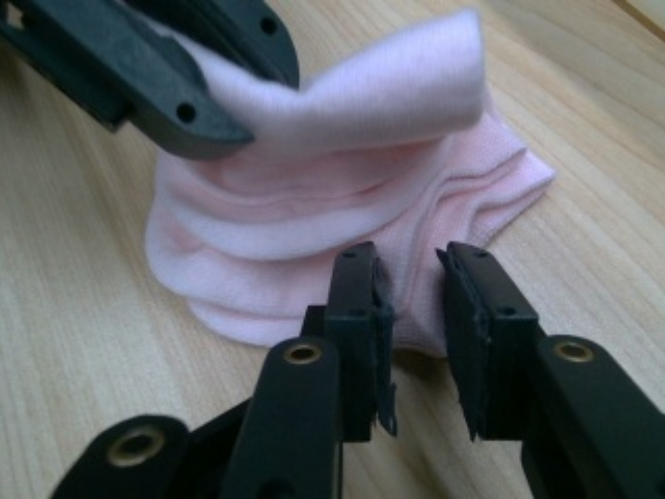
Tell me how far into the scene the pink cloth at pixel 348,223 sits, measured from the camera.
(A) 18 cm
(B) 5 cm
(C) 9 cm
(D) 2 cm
(C)
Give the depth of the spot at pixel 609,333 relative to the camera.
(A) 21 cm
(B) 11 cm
(B)
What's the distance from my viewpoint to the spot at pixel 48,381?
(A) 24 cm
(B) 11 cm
(B)
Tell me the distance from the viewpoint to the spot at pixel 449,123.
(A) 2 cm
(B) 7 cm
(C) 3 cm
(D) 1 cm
(B)
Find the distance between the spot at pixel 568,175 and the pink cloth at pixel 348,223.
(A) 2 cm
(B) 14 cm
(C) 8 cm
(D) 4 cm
(C)
